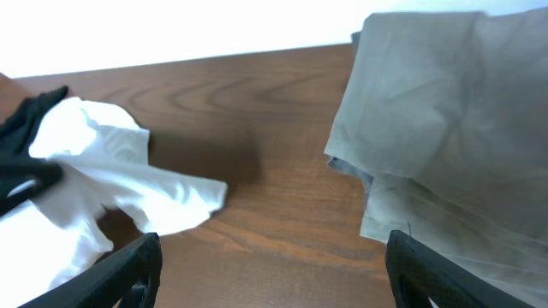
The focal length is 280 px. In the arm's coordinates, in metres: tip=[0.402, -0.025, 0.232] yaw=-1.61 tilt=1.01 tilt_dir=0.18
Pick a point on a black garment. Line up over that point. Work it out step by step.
Black garment: at (21, 168)
Where the gripper would land: (349, 299)
Offset right in the picture ≈ -0.179 m
Offset up in the picture ≈ 0.066 m
Picture right, in the arm's axes = (cos(yaw), sin(yaw)) = (cos(-1.61), sin(-1.61)) = (-0.039, -0.999)
Picture up, in the arm's axes = (-sin(yaw), cos(yaw)) = (0.999, -0.039)
Move = offset right * picture right + offset up * picture up = -0.179 * (-0.039, -0.999) + 0.066 * (0.999, -0.039) = (0.073, 0.176) m
Goal = tip + move = (0.402, -0.025) + (0.073, 0.176) = (0.475, 0.151) m
Length of the move = sqrt(0.073^2 + 0.176^2) = 0.191 m
Already lined up (within 0.02 m)? 0.191 >= 0.02, so no
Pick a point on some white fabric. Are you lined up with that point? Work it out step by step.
White fabric: at (440, 125)
Where the gripper would land: (349, 299)
Offset right in the picture ≈ 0.110 m
Offset up in the picture ≈ 0.133 m
Picture right, in the arm's axes = (cos(yaw), sin(yaw)) = (cos(-1.61), sin(-1.61)) = (-0.039, -0.999)
Picture up, in the arm's axes = (-sin(yaw), cos(yaw)) = (0.999, -0.039)
Move = offset right * picture right + offset up * picture up = 0.110 * (-0.039, -0.999) + 0.133 * (0.999, -0.039) = (0.129, -0.115) m
Goal = tip + move = (0.402, -0.025) + (0.129, -0.115) = (0.531, -0.140) m
Length of the move = sqrt(0.129^2 + (-0.115)^2) = 0.173 m
Lined up (within 0.02 m)? 0.173 >= 0.02, so no
